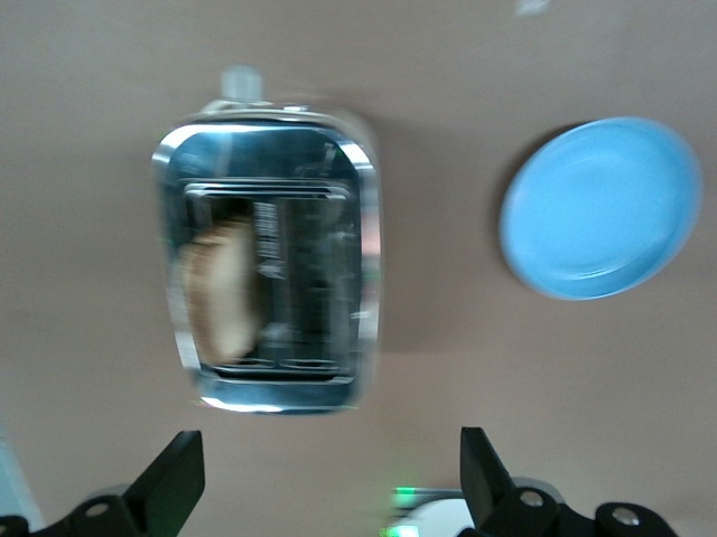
Counting only the direction the gripper points, the blue plate seen at column 601, row 207 is ahead of the jaw tips by 0.319 m.
From the hand camera's perspective, the blue plate seen at column 601, row 207 is offset from the gripper centerline by 0.107 m up.
Relative to the gripper, the blue plate seen at column 601, row 207 is on the right.
